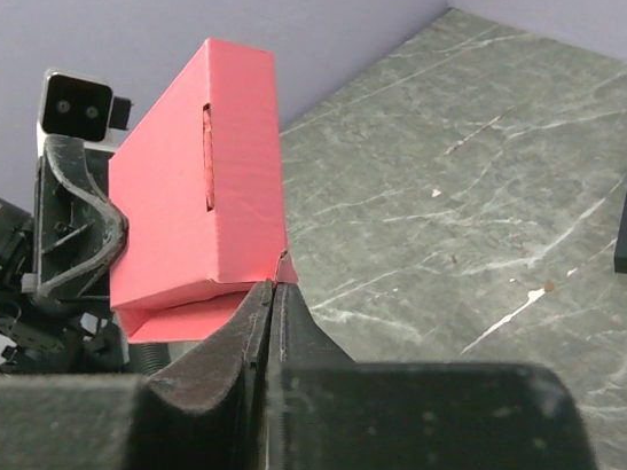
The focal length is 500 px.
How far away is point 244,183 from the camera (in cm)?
15.6

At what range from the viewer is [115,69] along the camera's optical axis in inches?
27.26

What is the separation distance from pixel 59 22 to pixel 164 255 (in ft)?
1.97

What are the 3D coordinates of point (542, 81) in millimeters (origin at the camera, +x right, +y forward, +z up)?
(288, 633, 193)

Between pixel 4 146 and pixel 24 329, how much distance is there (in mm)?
417

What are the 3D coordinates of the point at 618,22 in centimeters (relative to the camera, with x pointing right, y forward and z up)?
(34.8, 57.4, 24.3)

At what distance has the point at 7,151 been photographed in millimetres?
691

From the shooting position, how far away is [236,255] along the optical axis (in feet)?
0.49

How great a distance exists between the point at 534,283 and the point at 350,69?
52.6 centimetres

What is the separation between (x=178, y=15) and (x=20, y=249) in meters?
0.47

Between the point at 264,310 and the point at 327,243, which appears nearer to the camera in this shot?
the point at 264,310

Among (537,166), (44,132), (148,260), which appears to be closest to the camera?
(148,260)

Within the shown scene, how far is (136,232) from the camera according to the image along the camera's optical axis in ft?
0.70

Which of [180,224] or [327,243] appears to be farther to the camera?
[327,243]

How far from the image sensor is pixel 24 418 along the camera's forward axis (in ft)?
0.10

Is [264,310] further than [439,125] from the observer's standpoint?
No

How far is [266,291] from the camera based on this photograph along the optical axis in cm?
13.2

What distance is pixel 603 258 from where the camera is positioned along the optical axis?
1.488 ft

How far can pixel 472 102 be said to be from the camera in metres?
0.67

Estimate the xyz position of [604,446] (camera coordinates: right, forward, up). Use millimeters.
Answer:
(211, 366, -153)

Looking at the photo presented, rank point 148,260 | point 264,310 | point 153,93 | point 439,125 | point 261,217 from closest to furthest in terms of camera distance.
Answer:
point 264,310, point 261,217, point 148,260, point 439,125, point 153,93

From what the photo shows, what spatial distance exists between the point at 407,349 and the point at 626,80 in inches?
15.80

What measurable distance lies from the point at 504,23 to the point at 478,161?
0.29 metres
